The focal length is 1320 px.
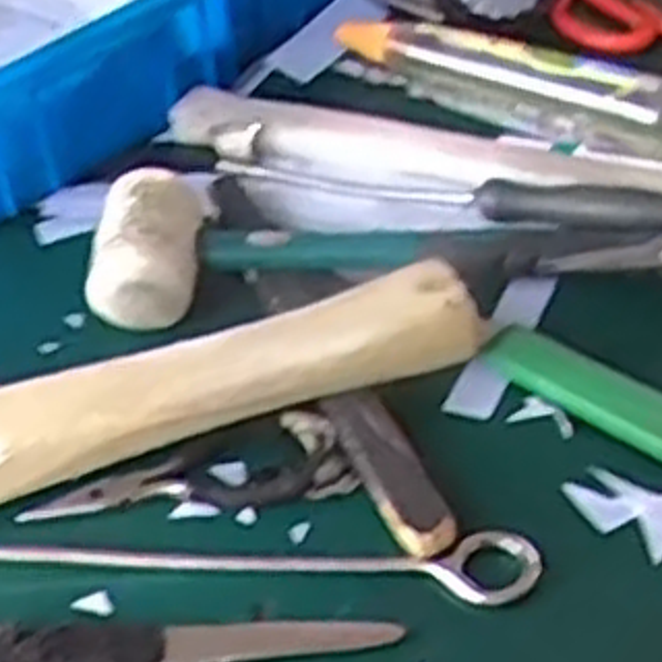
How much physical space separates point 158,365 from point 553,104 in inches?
11.15

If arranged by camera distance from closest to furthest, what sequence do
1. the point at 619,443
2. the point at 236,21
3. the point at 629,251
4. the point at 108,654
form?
the point at 108,654 → the point at 619,443 → the point at 629,251 → the point at 236,21

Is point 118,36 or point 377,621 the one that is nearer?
point 377,621

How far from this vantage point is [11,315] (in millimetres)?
633

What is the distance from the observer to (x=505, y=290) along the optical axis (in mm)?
622

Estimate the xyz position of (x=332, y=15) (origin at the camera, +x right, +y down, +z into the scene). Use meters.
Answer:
(0.001, -0.186, 0.778)

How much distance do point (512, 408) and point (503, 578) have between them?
90 mm

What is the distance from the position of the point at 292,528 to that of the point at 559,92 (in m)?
0.298

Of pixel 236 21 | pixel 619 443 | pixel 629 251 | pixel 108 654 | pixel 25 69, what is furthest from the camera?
pixel 236 21

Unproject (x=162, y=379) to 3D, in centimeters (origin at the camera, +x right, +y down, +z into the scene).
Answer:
(-6.8, 2.0, 52.7)

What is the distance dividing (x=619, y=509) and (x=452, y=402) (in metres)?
0.088

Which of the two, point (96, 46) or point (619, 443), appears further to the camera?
point (96, 46)

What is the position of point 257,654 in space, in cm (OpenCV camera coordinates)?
(-2.6, 11.7, 47.2)

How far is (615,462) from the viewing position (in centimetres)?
52.6

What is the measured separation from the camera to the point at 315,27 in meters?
0.780

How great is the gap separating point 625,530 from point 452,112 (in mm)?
308

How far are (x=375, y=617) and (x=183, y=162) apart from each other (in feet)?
1.017

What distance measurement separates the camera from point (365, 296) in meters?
0.532

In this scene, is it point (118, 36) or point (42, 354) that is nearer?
point (42, 354)

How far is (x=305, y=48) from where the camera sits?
780 millimetres

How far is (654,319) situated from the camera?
0.584m

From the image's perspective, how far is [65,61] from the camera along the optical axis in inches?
26.50

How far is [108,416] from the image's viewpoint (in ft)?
1.733
